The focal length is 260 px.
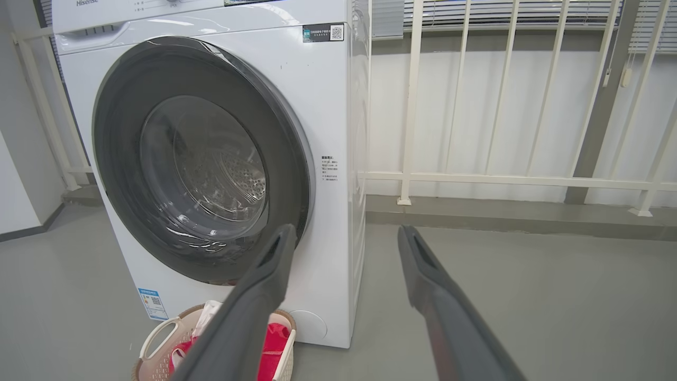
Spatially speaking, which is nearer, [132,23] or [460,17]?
[132,23]

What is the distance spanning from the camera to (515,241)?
3.826 feet

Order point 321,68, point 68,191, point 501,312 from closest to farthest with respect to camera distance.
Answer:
point 321,68, point 501,312, point 68,191

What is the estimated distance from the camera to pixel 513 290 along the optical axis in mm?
864

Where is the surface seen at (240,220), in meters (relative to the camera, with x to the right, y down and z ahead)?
(-0.229, 0.019, 0.607)

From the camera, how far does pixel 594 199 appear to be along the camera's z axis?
4.399ft

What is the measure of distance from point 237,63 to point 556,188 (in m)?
1.64

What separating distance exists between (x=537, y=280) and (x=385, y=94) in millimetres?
1037

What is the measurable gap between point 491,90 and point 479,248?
0.78 m

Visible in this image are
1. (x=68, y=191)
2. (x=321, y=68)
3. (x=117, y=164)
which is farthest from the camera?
(x=68, y=191)

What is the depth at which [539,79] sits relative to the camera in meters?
1.19

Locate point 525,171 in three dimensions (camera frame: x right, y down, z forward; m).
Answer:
(0.987, -0.215, 1.359)

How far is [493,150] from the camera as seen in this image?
1.31 metres

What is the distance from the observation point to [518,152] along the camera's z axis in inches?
52.46

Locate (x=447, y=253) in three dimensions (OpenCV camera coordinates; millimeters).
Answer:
(462, 174, 1103)

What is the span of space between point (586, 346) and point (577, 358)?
0.06 m

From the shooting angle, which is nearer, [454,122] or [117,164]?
[117,164]

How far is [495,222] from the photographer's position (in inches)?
49.29

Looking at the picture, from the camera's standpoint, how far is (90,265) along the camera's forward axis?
3.555ft

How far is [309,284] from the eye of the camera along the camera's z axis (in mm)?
592

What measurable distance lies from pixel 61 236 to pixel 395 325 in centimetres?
178.3

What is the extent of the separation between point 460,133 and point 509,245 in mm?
603

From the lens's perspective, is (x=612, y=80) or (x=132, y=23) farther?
(x=612, y=80)
